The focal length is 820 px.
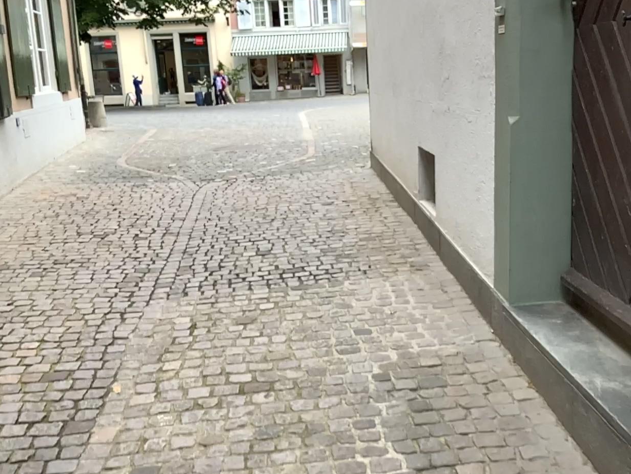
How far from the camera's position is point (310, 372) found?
339 cm

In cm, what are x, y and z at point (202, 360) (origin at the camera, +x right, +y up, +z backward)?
(-49, -54, -360)

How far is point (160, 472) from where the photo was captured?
271cm

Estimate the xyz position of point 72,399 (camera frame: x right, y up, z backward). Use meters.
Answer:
(-0.98, -0.65, -3.33)

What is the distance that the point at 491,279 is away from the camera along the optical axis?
143 inches

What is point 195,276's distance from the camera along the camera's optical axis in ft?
16.1

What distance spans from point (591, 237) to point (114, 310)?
2.49 meters

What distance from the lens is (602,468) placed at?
2428 millimetres

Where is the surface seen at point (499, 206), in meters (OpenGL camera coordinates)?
(0.78, 0.13, -3.45)

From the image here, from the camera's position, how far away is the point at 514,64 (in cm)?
332

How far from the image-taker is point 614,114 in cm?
290

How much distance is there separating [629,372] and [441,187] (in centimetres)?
239

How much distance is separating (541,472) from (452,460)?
0.93 feet

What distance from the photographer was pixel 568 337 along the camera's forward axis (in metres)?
2.99

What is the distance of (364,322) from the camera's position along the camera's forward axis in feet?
12.9
